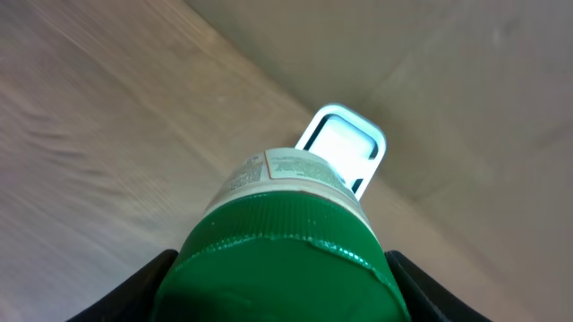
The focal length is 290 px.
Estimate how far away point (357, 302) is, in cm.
6.4
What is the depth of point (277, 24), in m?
0.379
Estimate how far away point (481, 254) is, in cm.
39.0
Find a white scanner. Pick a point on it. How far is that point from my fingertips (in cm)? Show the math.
Where the fingertips would meet: at (283, 266), depth ≈ 9.5 cm
White scanner: at (345, 142), depth ≈ 31.5 cm
Ahead = object depth − fingertip depth = 31.5 − 9.5 = 22.0 cm
Right of the fingertips ≈ 6.6 cm
Down from the fingertips ≈ -5.3 cm
Distance = √(ahead² + right² + down²) = √(22.0² + 6.6² + (-5.3)²) = 23.6 cm
